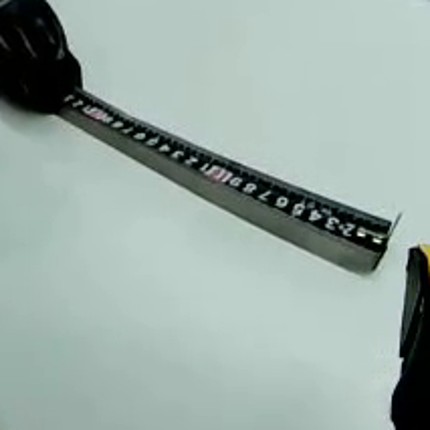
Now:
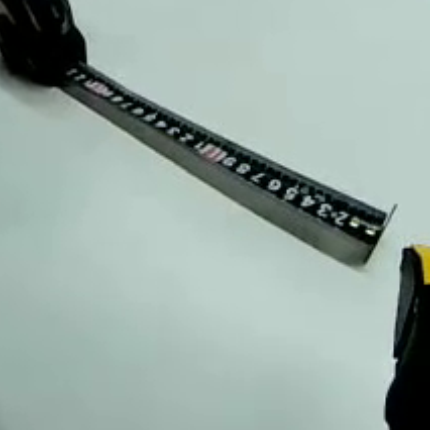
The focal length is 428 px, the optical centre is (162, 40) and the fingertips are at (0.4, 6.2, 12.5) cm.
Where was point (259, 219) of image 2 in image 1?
[264, 233]
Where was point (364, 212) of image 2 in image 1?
[370, 223]
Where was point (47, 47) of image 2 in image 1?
[42, 73]
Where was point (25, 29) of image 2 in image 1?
[20, 56]
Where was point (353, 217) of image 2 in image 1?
[359, 227]
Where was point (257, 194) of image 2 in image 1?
[263, 211]
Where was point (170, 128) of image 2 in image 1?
[174, 151]
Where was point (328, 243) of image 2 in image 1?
[334, 253]
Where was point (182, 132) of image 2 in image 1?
[186, 155]
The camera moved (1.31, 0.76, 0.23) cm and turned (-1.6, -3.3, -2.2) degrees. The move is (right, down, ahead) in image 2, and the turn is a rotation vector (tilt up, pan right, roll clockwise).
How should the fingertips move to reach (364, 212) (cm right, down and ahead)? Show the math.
Match in image 1: (370, 223)
Lens distortion: too large to triangulate
Depth ≈ 17.8 cm
Right of the camera ≈ 9.7 cm
Down from the camera ≈ 8.3 cm
Offset = (right, down, depth) - fingertips = (9.7, 8.3, 17.8) - (0.4, 6.2, 12.5) = (9.3, 2.1, 5.3) cm
Between the fingers? no
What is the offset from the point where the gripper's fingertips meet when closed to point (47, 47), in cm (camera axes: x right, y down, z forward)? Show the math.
Match in image 1: (42, 73)
Lens distortion: small
Corrected for the turn = (42, 73) rotated by (1.6, 3.3, 2.2) degrees = (67, 57)
Shift in x = 67 - 47 = 20 px
Pixels from centre = 67 - 162 = -95 px
Depth = (focal length · move right - pixels from centre · move ahead) / shift = (428 · 1.31 - (-95) · 0.23) / 20 = (560.68 - (-21.85)) / 20 = 582.53 / 20 = 29.1 cm
Right of the camera ≈ -8.0 cm
Down from the camera ≈ 0.5 cm
Offset = (right, down, depth) - fingertips = (-8.0, 0.5, 29.1) - (0.4, 6.2, 12.5) = (-8.4, -5.7, 16.6) cm
Between the fingers? no
